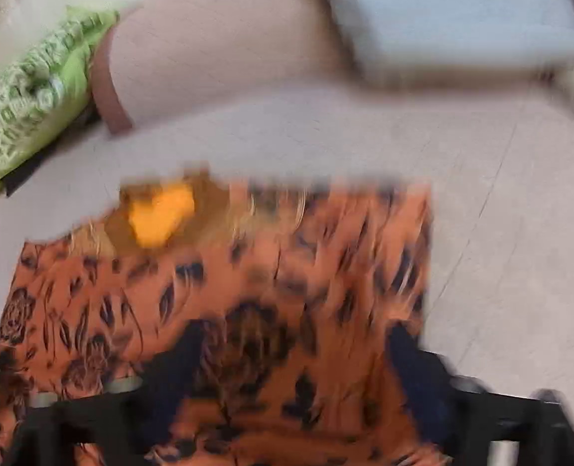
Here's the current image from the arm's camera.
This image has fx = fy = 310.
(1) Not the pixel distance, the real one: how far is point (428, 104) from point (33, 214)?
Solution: approx 65.2 centimeters
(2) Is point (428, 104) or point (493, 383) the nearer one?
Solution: The closer one is point (493, 383).
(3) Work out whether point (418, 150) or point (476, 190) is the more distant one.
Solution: Point (418, 150) lies farther out.
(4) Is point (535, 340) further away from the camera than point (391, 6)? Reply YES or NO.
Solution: NO.
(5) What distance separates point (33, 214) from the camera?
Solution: The depth is 43.0 centimeters.
